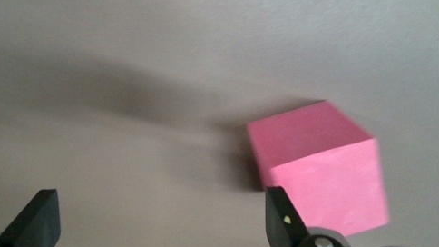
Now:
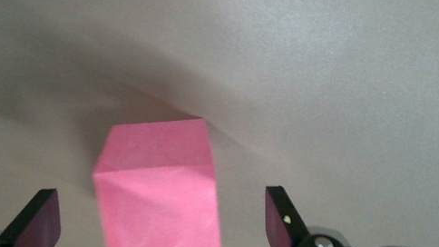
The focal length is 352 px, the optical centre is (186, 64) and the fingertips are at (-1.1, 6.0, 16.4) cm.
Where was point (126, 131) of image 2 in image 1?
[263, 126]
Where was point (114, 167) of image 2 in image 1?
[284, 159]
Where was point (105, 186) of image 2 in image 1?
[282, 176]
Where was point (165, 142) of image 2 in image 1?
[311, 128]
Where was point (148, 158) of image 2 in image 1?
[308, 145]
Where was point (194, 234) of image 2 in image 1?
[362, 202]
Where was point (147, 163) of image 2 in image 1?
[311, 149]
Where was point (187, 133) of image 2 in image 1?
[323, 116]
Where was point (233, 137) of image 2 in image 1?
[358, 112]
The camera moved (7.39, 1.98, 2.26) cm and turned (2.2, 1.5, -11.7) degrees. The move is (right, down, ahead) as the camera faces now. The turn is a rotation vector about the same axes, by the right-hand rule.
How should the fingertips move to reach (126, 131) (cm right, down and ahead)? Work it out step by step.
Same point in image 1: (263, 126)
Lens distortion: small
With the camera's turn undone = (263, 126) rotated by (-2.2, -1.5, 11.7) degrees = (238, 153)
Shift in x = 238 − 126 = 112 px
Pixels from centre = 238 − 186 = 52 px
Depth = (focal length × move right − pixels from centre × move ahead) / shift = (352 × 7.39 − 52 × 2.26) / 112 = (2601.28 − 117.52) / 112 = 2483.76 / 112 = 22.2 cm
Right of the camera = (x − centre x) × depth / focal length = (126 − 186) × 22.2 / 352 = -3.8 cm
Down from the camera = (y − centre y) × depth / focal length = (131 − 64) × 22.2 / 352 = 4.2 cm
Offset = (right, down, depth) − fingertips = (-3.8, 4.2, 22.2) − (-1.1, 6.0, 16.4) = (-2.7, -1.8, 5.8) cm
Between the fingers? no
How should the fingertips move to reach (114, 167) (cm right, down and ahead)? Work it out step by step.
Same point in image 1: (284, 159)
Lens distortion: small
With the camera's turn undone = (284, 159) rotated by (-2.2, -1.5, 11.7) degrees = (253, 190)
Shift in x = 253 − 114 = 139 px
Pixels from centre = 253 − 186 = 67 px
Depth = (focal length × move right − pixels from centre × move ahead) / shift = (352 × 7.39 − 67 × 2.26) / 139 = (2601.28 − 151.42) / 139 = 2449.86 / 139 = 17.6 cm
Right of the camera = (x − centre x) × depth / focal length = (114 − 186) × 17.6 / 352 = -3.6 cm
Down from the camera = (y − centre y) × depth / focal length = (167 − 64) × 17.6 / 352 = 5.2 cm
Offset = (right, down, depth) − fingertips = (-3.6, 5.2, 17.6) − (-1.1, 6.0, 16.4) = (-2.5, -0.8, 1.2) cm
Between the fingers? maybe
